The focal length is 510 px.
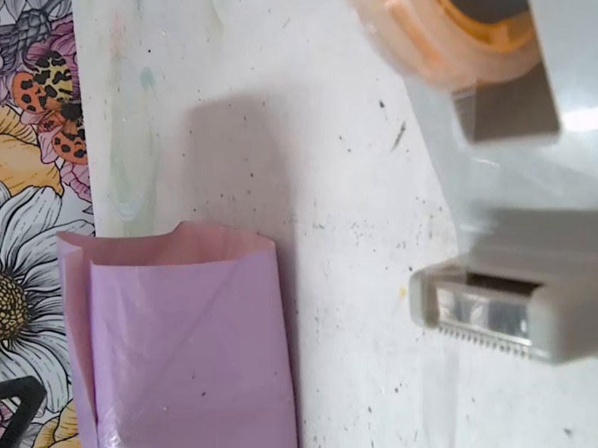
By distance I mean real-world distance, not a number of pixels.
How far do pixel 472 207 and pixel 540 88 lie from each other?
0.031m

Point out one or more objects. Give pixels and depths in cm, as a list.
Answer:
- grey tape dispenser [596, 67]: 6.4 cm

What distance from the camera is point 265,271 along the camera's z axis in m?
0.240

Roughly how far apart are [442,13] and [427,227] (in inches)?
3.66

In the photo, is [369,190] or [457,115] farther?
[369,190]

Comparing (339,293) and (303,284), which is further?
(303,284)

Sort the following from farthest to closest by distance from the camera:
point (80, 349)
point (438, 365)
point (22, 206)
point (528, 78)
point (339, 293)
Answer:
point (22, 206) > point (80, 349) > point (339, 293) > point (438, 365) > point (528, 78)

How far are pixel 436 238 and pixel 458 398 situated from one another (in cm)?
4.8

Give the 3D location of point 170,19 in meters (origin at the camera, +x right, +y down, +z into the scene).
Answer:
(-0.083, -0.135, 0.402)

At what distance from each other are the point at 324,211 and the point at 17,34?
0.796m

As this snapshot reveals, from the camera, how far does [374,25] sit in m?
0.078

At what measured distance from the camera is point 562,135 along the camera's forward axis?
73 millimetres

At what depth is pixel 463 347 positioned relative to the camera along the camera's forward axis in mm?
148

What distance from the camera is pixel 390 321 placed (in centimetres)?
18.2

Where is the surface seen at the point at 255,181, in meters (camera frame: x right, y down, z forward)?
(-0.018, -0.021, 0.285)

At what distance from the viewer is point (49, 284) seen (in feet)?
2.942

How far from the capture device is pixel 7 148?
2.856 feet

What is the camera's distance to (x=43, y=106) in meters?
0.885
